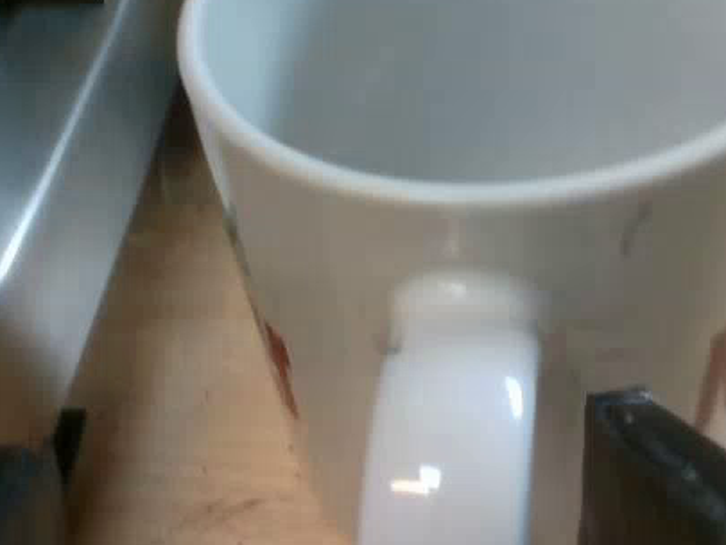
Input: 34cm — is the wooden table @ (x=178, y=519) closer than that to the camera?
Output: Yes
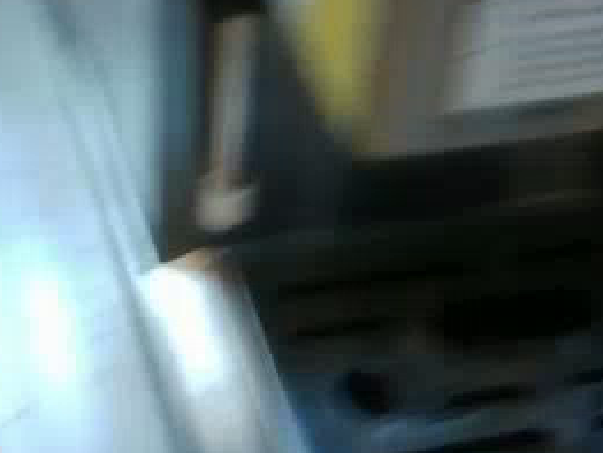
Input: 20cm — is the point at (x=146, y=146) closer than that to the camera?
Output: No
